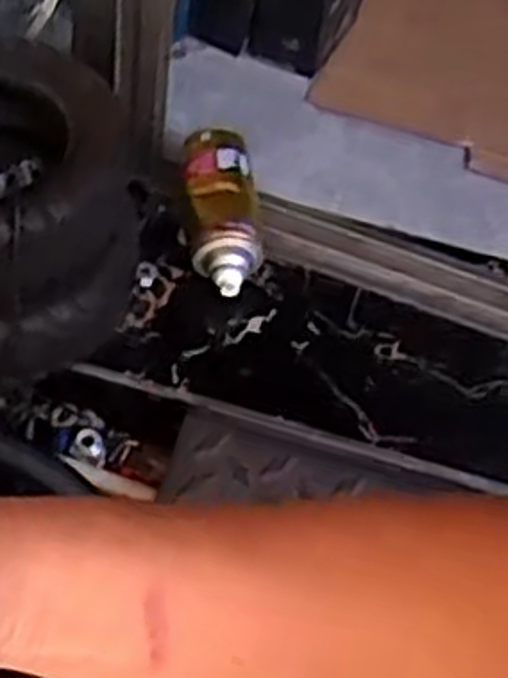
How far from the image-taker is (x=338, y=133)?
1.196 meters

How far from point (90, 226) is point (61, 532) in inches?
23.60

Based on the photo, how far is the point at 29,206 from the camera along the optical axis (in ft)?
2.679

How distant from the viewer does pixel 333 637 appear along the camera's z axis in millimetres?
352

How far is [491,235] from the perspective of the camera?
1.122 m

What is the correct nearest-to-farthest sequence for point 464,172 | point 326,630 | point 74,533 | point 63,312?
point 74,533, point 326,630, point 63,312, point 464,172

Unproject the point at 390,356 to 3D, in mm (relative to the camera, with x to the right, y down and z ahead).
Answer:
(120, 16, 1000)

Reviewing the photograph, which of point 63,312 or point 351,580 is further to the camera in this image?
point 63,312

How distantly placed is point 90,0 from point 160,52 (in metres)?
0.088

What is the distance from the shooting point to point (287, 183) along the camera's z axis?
1.141m

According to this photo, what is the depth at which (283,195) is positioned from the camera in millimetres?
1128

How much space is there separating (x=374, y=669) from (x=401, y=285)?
71.5cm

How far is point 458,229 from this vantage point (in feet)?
3.674

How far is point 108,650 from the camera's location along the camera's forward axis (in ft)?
1.065

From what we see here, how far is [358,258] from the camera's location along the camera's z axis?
1069 millimetres

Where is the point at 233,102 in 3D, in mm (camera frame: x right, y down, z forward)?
(-23, -256, 1212)

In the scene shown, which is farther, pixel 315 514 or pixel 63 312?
pixel 63 312

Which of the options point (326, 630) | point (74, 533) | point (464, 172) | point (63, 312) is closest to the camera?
point (74, 533)

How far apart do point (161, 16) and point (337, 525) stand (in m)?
0.733

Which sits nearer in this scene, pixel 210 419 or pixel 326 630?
pixel 326 630

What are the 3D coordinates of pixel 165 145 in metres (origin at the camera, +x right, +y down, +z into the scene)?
(-0.086, -0.188, 1.080)

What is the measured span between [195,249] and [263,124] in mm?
233

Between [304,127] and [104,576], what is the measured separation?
3.044 feet
